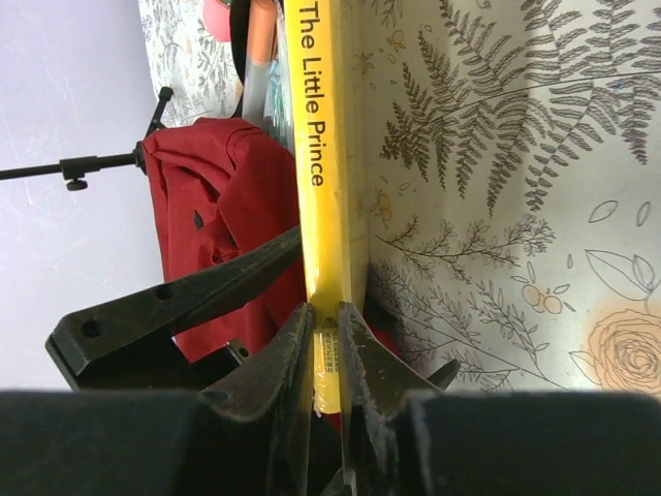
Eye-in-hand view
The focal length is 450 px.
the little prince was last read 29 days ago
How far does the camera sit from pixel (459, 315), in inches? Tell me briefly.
9.4 in.
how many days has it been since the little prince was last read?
it's been 29 days since it was last read.
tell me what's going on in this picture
a black gripper is at the end of a yellow copy of the little prince, on a pale surface printed with ferns and flowers, with some crumpled red material beside it.
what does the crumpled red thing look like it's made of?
it looks like it's made of fabric.
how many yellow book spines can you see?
just one
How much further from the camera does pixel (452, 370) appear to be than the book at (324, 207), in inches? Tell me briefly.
Approximately 2.5 in.
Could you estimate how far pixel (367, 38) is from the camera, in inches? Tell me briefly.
The camera is 9.9 in from pixel (367, 38).
